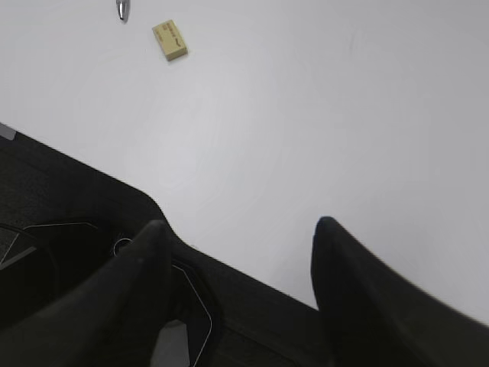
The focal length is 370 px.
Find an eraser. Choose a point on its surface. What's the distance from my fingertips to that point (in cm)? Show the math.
Where the fingertips would meet: pixel (242, 247), depth ≈ 12.1 cm
Eraser: pixel (170, 40), depth ≈ 34.7 cm
Forward = object depth - fingertip depth = 34.7 - 12.1 = 22.6 cm
Right of the fingertips ≈ -6.9 cm
Down from the fingertips ≈ -14.4 cm
Total distance = √(forward² + right² + down²) = √(22.6² + (-6.9)² + (-14.4)²) = 27.7 cm
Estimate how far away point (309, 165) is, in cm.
33.3
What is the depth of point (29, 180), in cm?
102.0
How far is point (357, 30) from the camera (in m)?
0.361
